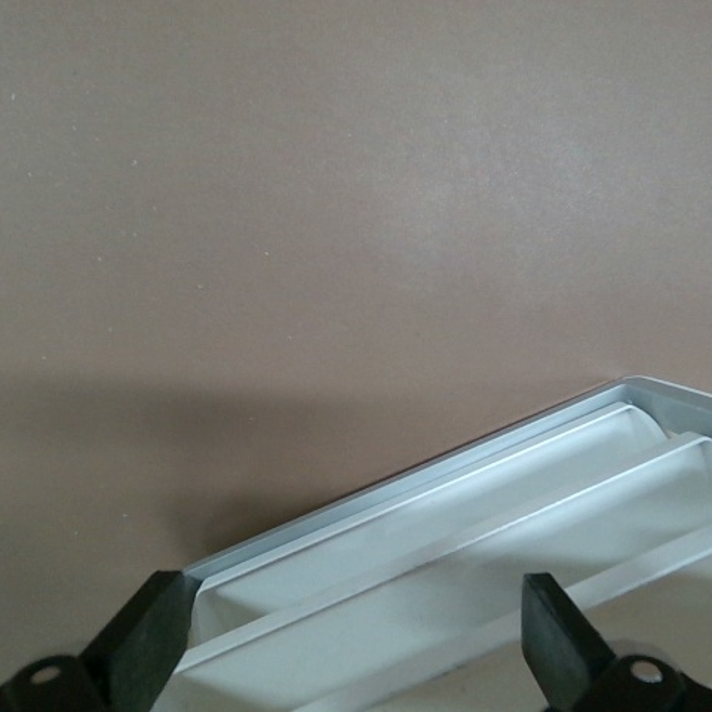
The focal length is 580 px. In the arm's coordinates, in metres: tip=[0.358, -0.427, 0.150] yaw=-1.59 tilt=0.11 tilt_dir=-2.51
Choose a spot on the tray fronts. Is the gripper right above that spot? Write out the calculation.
Tray fronts: pixel (628, 503)
Going straight down, the gripper lands at: (356, 424)
Error right in the picture ≈ 0.110 m
Error up in the picture ≈ -0.010 m
Picture right, in the arm's axes = (cos(yaw), sin(yaw)) = (cos(-1.59), sin(-1.59)) = (-0.019, -1.000)
Picture up, in the arm's axes = (-sin(yaw), cos(yaw)) = (1.000, -0.019)
Move = error right * picture right + error up * picture up = 0.110 * (-0.019, -1.000) + (-0.010) * (1.000, -0.019) = (-0.012, -0.110) m
Target = tip + move = (0.358, -0.427) + (-0.012, -0.110) = (0.346, -0.537) m
Distance to move = sqrt((-0.012)^2 + (-0.110)^2) = 0.111 m
Lined up (within 0.02 m)? 0.111 >= 0.02, so no
